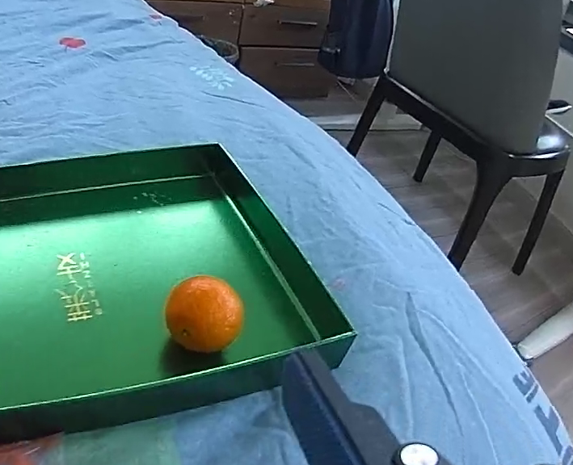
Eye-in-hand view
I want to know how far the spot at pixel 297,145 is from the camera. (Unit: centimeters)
Roughly 51.2 cm.
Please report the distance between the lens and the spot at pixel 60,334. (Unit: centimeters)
Around 26.9 cm.
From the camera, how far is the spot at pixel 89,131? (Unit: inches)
17.8 in from the camera.
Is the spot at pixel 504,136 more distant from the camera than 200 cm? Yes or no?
no
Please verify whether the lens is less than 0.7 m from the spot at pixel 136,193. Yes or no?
yes
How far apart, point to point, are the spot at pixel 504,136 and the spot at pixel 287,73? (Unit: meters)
About 1.077 m apart.
